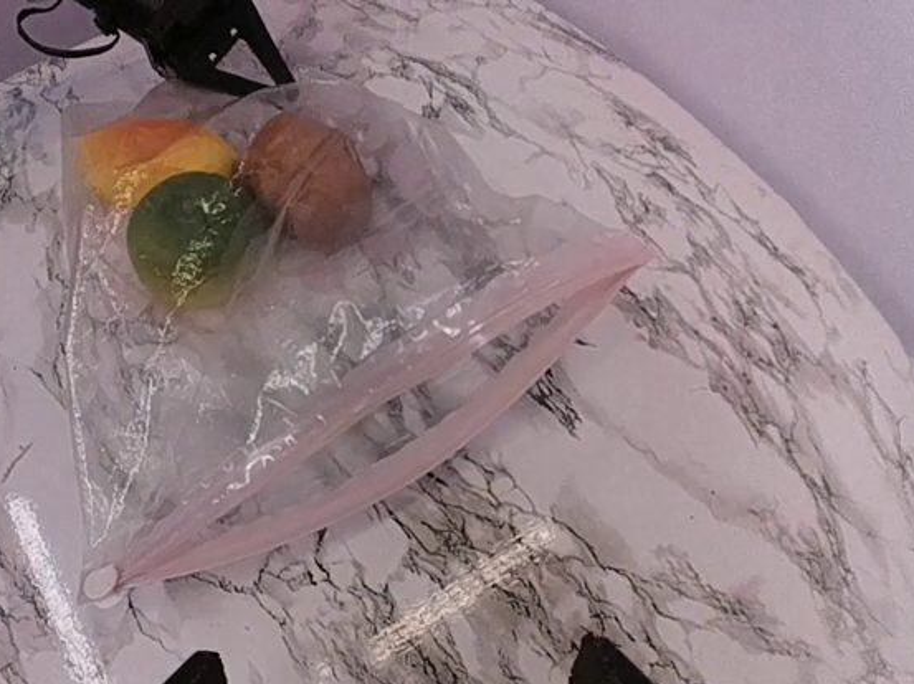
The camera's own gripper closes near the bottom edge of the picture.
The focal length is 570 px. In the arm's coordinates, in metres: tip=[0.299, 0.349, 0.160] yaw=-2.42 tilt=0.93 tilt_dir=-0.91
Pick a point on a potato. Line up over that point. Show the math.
Potato: pixel (301, 169)
Spot straight below the gripper: (367, 670)
Gap right in the image ≈ -0.038 m
Gap up in the image ≈ 0.236 m
Image right, in the arm's axes = (cos(yaw), sin(yaw)) = (cos(-2.42), sin(-2.42)) = (-0.751, -0.661)
Image up, in the arm's axes = (-sin(yaw), cos(yaw)) = (0.661, -0.751)
Move = gap right * image right + gap up * image up = -0.038 * (-0.751, -0.661) + 0.236 * (0.661, -0.751) = (0.185, -0.152) m
New position = tip + move = (0.299, 0.349) + (0.185, -0.152) = (0.484, 0.197) m
Length of the move = sqrt(0.185^2 + (-0.152)^2) = 0.239 m
Lined up already (within 0.02 m)? 0.239 >= 0.02, so no
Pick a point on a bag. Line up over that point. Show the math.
Bag: pixel (309, 301)
Spot straight below the gripper: (367, 670)
Gap right in the image ≈ -0.032 m
Gap up in the image ≈ 0.188 m
Image right, in the arm's axes = (cos(yaw), sin(yaw)) = (cos(-2.42), sin(-2.42)) = (-0.751, -0.661)
Image up, in the arm's axes = (-sin(yaw), cos(yaw)) = (0.661, -0.751)
Move = gap right * image right + gap up * image up = -0.032 * (-0.751, -0.661) + 0.188 * (0.661, -0.751) = (0.148, -0.120) m
New position = tip + move = (0.299, 0.349) + (0.148, -0.120) = (0.447, 0.229) m
Length of the move = sqrt(0.148^2 + (-0.120)^2) = 0.191 m
Lined up already (within 0.02 m)? 0.191 >= 0.02, so no
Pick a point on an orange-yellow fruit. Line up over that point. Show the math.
Orange-yellow fruit: pixel (129, 156)
Spot straight below the gripper: (367, 670)
Gap right in the image ≈ -0.139 m
Gap up in the image ≈ 0.253 m
Image right, in the arm's axes = (cos(yaw), sin(yaw)) = (cos(-2.42), sin(-2.42)) = (-0.751, -0.661)
Image up, in the arm's axes = (-sin(yaw), cos(yaw)) = (0.661, -0.751)
Move = gap right * image right + gap up * image up = -0.139 * (-0.751, -0.661) + 0.253 * (0.661, -0.751) = (0.272, -0.098) m
New position = tip + move = (0.299, 0.349) + (0.272, -0.098) = (0.571, 0.251) m
Length of the move = sqrt(0.272^2 + (-0.098)^2) = 0.289 m
Lined up already (within 0.02 m)? 0.289 >= 0.02, so no
